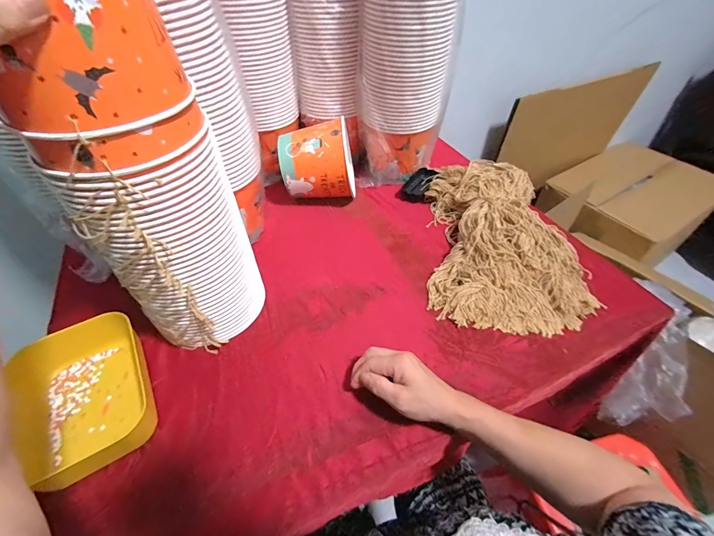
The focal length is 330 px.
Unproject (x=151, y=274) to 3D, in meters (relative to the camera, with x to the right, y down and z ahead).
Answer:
(-0.232, 0.007, 0.370)

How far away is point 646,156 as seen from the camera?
1607 mm

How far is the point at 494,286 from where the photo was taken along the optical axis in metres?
0.53

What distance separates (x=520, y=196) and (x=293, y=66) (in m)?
0.52

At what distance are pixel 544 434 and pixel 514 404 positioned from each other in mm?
59

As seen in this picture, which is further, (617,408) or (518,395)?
(617,408)

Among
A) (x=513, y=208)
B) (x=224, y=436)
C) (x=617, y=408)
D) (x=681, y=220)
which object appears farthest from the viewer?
(x=681, y=220)

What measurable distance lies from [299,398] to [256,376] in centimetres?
7.2

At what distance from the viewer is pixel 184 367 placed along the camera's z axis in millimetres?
468

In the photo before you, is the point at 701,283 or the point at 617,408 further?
the point at 701,283

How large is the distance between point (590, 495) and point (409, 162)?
2.091ft

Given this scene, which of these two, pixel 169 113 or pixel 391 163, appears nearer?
pixel 169 113

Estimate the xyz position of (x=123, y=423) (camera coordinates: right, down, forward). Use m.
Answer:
(-0.299, 0.199, 0.419)

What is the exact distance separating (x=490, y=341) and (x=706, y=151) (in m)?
2.10

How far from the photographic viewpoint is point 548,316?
51.3cm

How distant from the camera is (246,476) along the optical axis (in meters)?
0.38

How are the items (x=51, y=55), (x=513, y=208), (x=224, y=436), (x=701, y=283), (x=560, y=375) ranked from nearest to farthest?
(x=51, y=55) → (x=224, y=436) → (x=560, y=375) → (x=513, y=208) → (x=701, y=283)

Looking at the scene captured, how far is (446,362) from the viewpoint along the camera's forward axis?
18.52 inches

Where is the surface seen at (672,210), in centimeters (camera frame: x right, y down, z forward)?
(118.3, -21.8, 123.2)

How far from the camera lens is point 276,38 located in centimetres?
61.0

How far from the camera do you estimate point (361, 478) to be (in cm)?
37.7

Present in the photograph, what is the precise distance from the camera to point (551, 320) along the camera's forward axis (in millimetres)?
511

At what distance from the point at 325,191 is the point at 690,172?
1.74 m
